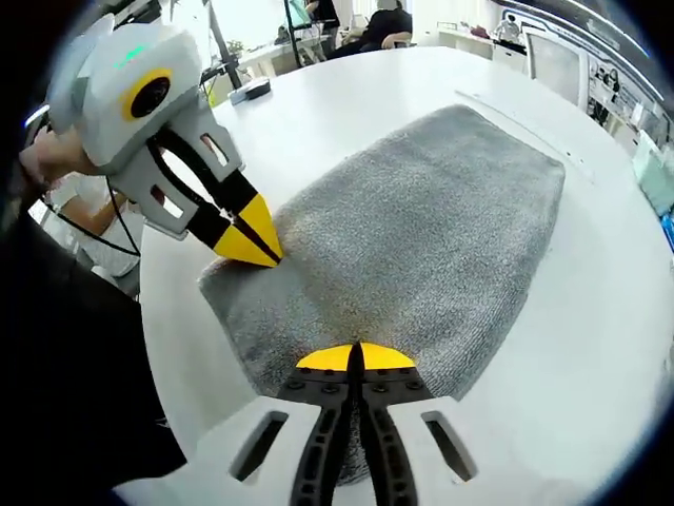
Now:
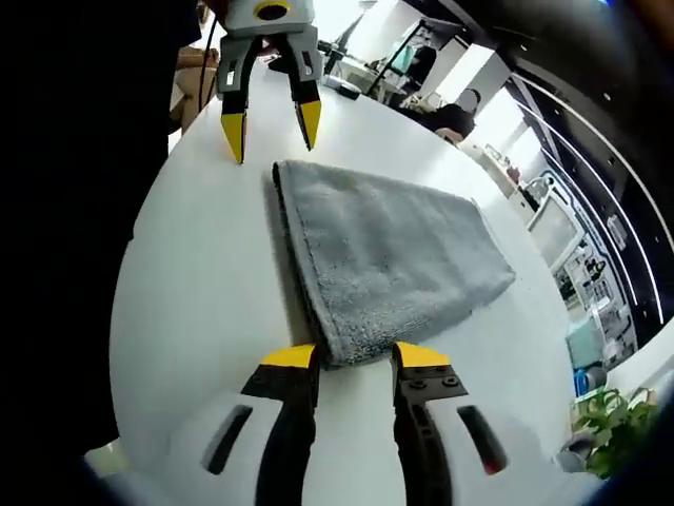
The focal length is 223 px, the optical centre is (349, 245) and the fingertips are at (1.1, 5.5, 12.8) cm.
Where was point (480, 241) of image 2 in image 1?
[495, 153]
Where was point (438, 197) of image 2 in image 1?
[407, 139]
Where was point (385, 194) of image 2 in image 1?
[325, 214]
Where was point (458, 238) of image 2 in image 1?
[461, 176]
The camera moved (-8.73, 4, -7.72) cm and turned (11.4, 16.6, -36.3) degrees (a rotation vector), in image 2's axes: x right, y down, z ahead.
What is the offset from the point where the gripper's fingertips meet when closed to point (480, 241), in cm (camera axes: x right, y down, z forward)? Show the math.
Match in image 1: (495, 153)
Lens distortion: too large to triangulate
Depth by eye ≈ 29.5 cm
Right of the camera ≈ 19.7 cm
Down from the camera ≈ -0.5 cm
Offset = (right, down, depth) − fingertips = (19.7, -0.5, 29.5) − (1.1, 5.5, 12.8) = (18.6, -6.0, 16.7) cm
If I closed now, would that point be between the fingertips? no
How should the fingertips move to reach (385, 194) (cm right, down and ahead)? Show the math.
Match in image 1: (325, 214)
Lens distortion: small
Corrected for the turn = (325, 214) rotated by (-11.4, -16.6, 36.3) degrees = (272, 226)
Disparity in x = 272 − 385 = -113 px
Pixels from centre = 272 − 349 = -77 px
Depth = (focal length × move right − pixels from centre × move ahead) ÷ disparity = (223 × (-8.73) − (-77) × (-7.72)) ÷ (-113) = (-1946.79 − 594.44) ÷ (-113) = -2541.23 ÷ (-113) = 22.5 cm
Right of the camera ≈ 3.7 cm
Down from the camera ≈ -5.3 cm
Offset = (right, down, depth) − fingertips = (3.7, -5.3, 22.5) − (1.1, 5.5, 12.8) = (2.6, -10.8, 9.7) cm
If I closed now, would that point be between the fingertips? no
